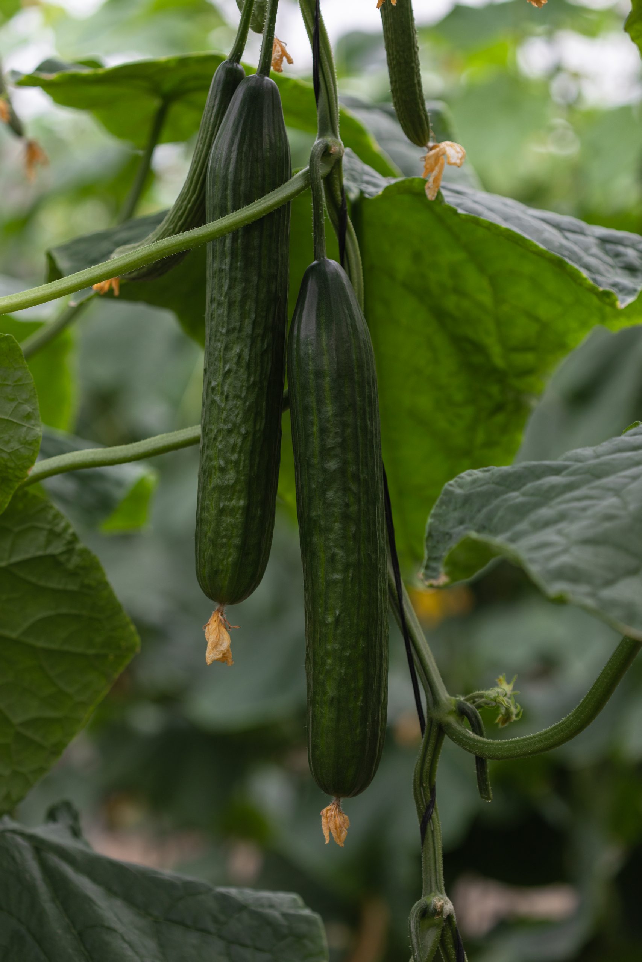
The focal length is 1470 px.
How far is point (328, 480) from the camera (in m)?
0.558
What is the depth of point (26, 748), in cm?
71.7
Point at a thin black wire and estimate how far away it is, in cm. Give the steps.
Position in the image: (400, 602)
Edge pixels: (383, 469), (422, 735)
Apparent span = sqrt((422 - 383)^2 + (735 - 469)^2) = 269 px
Real span ≈ 11.3 cm
Depth = focal length * real span / apparent span = 1470 * 11.3 / 269 = 61.8 cm
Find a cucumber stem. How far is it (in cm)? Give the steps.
Position in the image: (116, 453)
Edge pixels: (20, 482), (288, 407)
Apparent span = sqrt((288 - 20)^2 + (482 - 407)^2) = 278 px
Real span ≈ 12.8 cm
Depth = focal length * real span / apparent span = 1470 * 12.8 / 278 = 67.7 cm
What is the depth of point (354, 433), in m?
0.560
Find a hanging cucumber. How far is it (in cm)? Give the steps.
Position in the image: (341, 526)
Edge pixels: (322, 141), (341, 844)
Apparent span = sqrt((341 - 322)^2 + (844 - 141)^2) = 703 px
Real span ≈ 26.8 cm
Depth = focal length * real span / apparent span = 1470 * 26.8 / 703 = 56.0 cm
